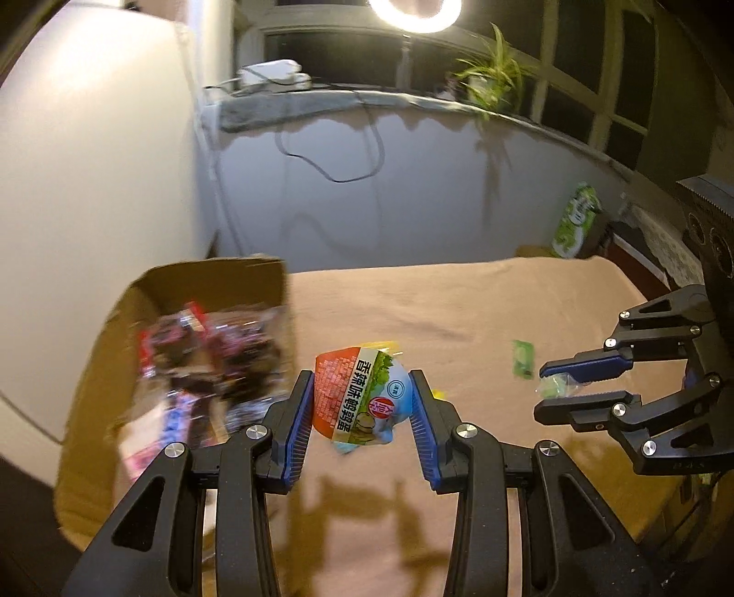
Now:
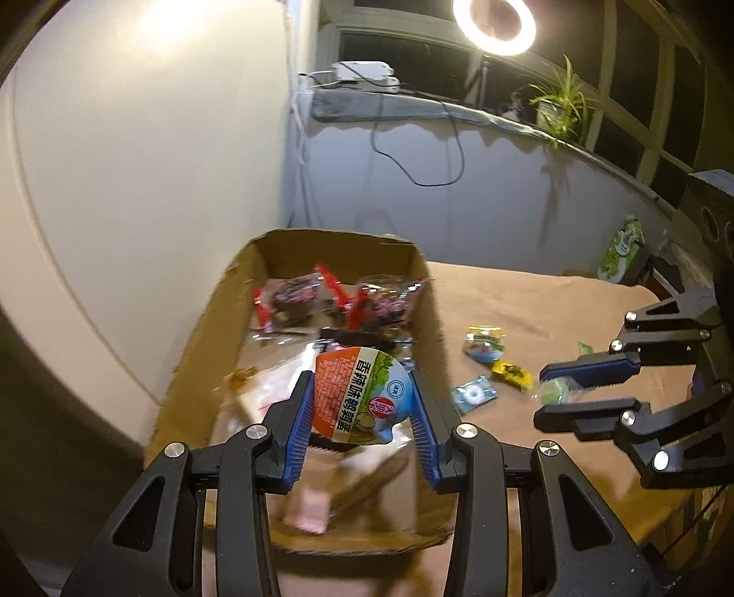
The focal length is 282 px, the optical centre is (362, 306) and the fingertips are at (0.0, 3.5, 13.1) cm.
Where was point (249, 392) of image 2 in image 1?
[127, 440]
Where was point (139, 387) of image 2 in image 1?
[43, 434]
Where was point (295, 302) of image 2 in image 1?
[166, 344]
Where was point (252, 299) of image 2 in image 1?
[138, 343]
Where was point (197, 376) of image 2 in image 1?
[89, 424]
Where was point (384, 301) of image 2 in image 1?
[237, 336]
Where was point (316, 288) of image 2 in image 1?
[187, 326]
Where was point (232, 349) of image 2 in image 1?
[122, 395]
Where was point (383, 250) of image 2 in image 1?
[250, 274]
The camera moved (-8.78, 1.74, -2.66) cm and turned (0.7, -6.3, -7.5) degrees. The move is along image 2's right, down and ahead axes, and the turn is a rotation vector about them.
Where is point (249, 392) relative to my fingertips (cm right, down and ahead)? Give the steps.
In image 1: (127, 440)
Lens distortion: too large to triangulate
Depth ≈ 17.1 cm
Right of the camera ≈ -7.5 cm
Down from the camera ≈ 5.7 cm
Offset = (right, down, depth) − fingertips = (-7.5, 5.7, 17.1) − (0.0, 3.5, 13.1) = (-7.5, 2.2, 4.0) cm
Between the fingers? no
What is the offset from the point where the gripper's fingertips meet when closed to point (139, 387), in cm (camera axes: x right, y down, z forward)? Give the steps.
In image 1: (43, 434)
Lens distortion: too large to triangulate
Depth ≈ 14.2 cm
Right of the camera ≈ -15.2 cm
Down from the camera ≈ 5.5 cm
Offset = (right, down, depth) − fingertips = (-15.2, 5.5, 14.2) − (0.0, 3.5, 13.1) = (-15.2, 2.0, 1.1) cm
Between the fingers? no
